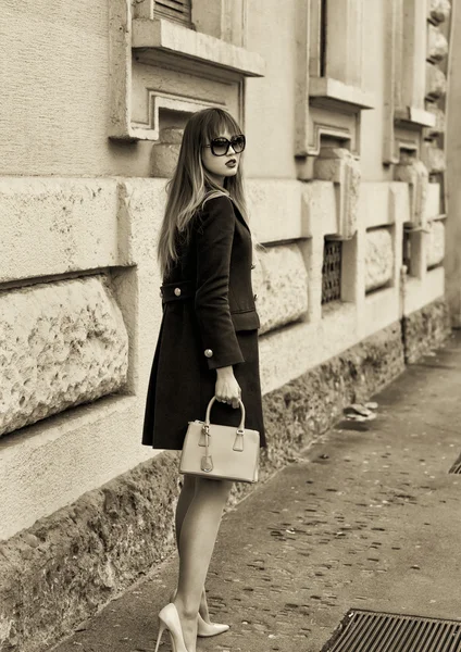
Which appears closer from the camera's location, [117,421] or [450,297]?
[117,421]

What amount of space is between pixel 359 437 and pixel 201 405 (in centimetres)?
381

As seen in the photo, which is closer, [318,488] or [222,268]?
[222,268]

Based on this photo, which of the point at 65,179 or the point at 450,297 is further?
the point at 450,297

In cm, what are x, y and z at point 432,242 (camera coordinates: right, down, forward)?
(201, -83, 1164)

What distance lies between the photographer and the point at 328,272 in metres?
8.30

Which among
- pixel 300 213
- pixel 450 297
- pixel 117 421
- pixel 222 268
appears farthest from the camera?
pixel 450 297

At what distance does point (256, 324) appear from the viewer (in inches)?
151

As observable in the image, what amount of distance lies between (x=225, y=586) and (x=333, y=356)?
3.50m

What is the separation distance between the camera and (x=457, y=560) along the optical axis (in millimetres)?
4914

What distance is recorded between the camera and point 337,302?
8500 millimetres

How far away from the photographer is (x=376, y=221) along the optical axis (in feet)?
30.6

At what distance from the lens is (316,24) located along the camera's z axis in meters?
7.52

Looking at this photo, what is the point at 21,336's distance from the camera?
383 centimetres

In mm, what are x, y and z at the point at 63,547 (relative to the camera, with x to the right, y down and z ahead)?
(-564, 748, 3953)

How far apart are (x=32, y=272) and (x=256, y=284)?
2.45 m

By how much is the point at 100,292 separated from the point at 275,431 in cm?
221

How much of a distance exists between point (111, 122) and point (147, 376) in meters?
1.07

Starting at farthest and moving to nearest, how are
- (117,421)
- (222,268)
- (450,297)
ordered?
(450,297) > (117,421) > (222,268)

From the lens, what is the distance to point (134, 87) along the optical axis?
4.85m

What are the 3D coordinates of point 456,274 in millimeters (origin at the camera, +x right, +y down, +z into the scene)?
(2422, -554, 12547)

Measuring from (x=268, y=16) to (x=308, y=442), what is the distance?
8.30 ft

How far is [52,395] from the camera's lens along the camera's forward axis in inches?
161
